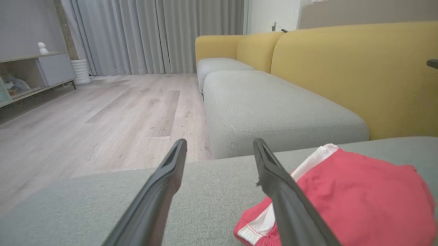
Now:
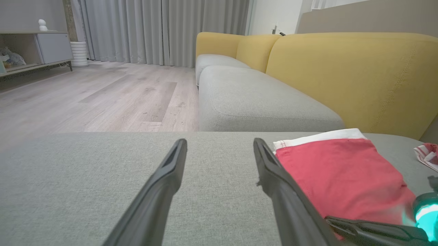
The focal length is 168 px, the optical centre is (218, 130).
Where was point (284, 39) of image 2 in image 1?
[287, 36]
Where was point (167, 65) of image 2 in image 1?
[168, 73]
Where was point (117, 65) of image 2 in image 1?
[119, 78]
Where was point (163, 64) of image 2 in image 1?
[164, 72]
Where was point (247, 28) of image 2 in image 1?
[245, 26]
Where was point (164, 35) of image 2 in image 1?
[162, 43]
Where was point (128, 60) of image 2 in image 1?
[130, 72]
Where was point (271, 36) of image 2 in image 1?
[272, 34]
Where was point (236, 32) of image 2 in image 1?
[234, 32]
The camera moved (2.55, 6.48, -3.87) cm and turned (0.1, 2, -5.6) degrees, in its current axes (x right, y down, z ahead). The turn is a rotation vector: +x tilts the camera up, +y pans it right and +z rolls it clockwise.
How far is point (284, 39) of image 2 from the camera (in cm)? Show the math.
Match in image 1: (287, 36)
Lens distortion: small
Without the rotation = (287, 36) rotated by (-0.1, -2, 5.6) degrees = (289, 45)
Disparity in y = 45 − 39 = 6 px, too small to triangulate
Depth by eye ≈ 130.2 cm
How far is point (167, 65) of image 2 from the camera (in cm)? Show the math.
Match in image 1: (168, 73)
Lens distortion: small
Without the rotation = (168, 73) rotated by (-0.1, -2, 5.6) degrees = (167, 68)
Disparity in y = 68 − 65 = 3 px, too small to triangulate
Depth by eye ≈ 331.5 cm
